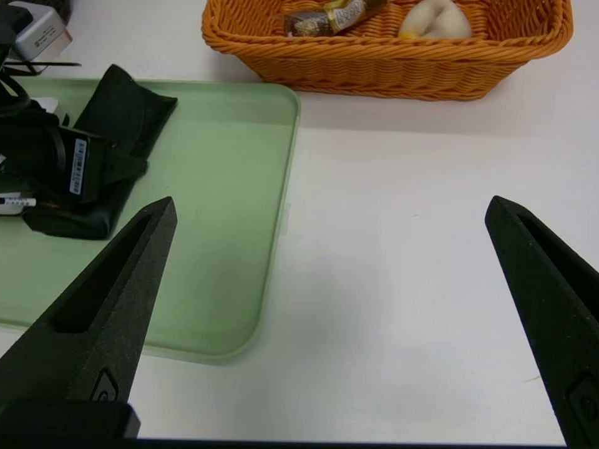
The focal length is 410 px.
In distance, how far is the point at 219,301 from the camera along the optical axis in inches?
12.80

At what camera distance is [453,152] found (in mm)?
369

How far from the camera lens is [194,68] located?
1.476ft

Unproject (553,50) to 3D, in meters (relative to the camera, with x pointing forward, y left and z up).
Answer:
(0.300, -0.189, 0.129)

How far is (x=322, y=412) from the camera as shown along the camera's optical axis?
28.4cm

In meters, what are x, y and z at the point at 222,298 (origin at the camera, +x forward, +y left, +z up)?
(0.326, 0.062, -0.060)

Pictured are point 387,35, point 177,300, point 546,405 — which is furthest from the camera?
point 387,35

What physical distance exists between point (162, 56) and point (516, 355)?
46.0cm

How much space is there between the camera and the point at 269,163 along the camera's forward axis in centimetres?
38.0

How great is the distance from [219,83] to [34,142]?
197 millimetres

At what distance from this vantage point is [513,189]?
13.65 inches

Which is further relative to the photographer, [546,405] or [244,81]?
[244,81]

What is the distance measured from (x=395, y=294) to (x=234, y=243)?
140mm

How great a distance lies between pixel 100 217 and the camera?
343 millimetres

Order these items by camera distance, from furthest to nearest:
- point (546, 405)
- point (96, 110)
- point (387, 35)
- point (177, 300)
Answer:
point (387, 35), point (96, 110), point (177, 300), point (546, 405)

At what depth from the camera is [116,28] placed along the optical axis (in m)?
0.497

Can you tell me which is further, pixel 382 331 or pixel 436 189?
pixel 436 189

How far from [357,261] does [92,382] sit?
0.276 metres

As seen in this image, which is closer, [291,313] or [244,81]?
[291,313]

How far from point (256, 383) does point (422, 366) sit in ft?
0.398

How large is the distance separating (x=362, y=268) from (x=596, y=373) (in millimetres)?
257

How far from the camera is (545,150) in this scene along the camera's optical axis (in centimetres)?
36.1

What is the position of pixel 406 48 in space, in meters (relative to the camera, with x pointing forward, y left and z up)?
(0.312, -0.082, 0.135)
